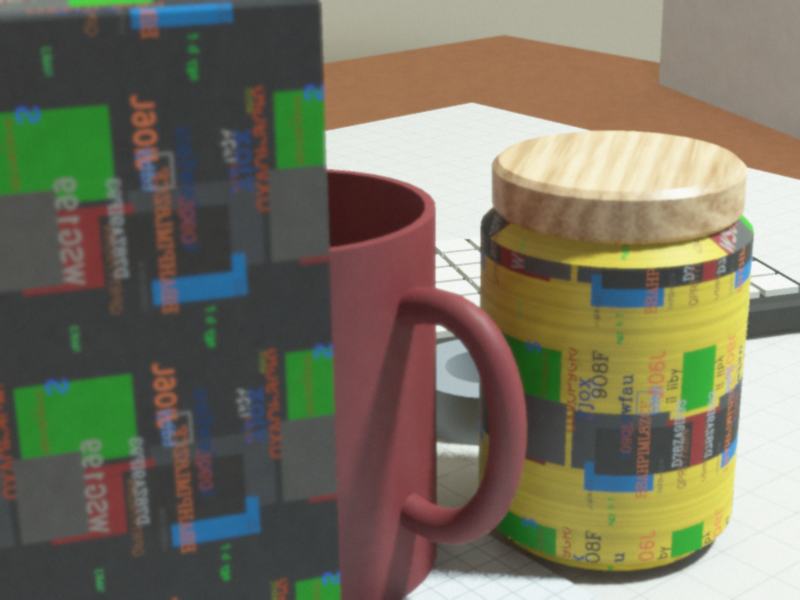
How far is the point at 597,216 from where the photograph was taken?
375 mm

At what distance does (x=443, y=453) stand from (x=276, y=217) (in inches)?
9.34

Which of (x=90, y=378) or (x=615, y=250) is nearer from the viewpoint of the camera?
(x=90, y=378)

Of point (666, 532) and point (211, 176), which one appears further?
point (666, 532)

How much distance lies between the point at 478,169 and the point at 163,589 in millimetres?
593

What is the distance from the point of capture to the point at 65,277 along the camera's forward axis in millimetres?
260

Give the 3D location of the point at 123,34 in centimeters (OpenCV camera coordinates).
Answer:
(-5.0, -4.8, 24.9)

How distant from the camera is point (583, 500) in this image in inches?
15.81

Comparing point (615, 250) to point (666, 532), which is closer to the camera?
point (615, 250)

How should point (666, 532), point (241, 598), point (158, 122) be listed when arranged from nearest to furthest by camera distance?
point (158, 122) < point (241, 598) < point (666, 532)

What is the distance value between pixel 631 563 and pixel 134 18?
9.22 inches

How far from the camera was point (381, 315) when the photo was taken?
36.6cm

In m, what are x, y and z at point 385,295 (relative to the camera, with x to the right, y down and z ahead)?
(-0.004, -0.001, 0.365)

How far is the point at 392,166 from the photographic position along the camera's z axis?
865 mm

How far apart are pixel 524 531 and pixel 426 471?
39mm

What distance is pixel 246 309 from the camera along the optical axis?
27.3 cm

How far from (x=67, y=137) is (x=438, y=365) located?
0.282 metres

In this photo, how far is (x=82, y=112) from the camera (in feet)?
0.824

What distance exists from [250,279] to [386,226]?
0.502 ft

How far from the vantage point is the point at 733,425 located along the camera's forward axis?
41.3cm

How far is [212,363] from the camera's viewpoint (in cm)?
27.5

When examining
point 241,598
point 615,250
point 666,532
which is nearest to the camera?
point 241,598

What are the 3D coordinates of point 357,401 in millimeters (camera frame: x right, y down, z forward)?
(-11, 27, 370)
